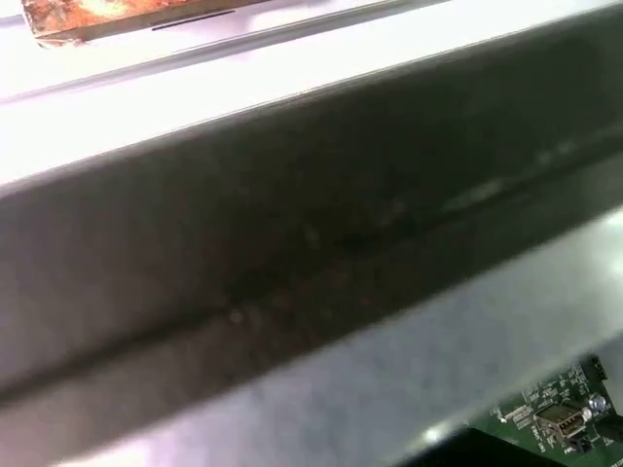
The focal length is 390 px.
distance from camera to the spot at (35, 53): 180 millimeters
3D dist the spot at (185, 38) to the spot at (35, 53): 69 millimeters
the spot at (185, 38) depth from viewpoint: 195 millimeters
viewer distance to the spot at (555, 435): 179 millimeters
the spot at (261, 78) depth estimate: 199 millimeters
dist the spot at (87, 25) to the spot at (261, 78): 84 millimeters
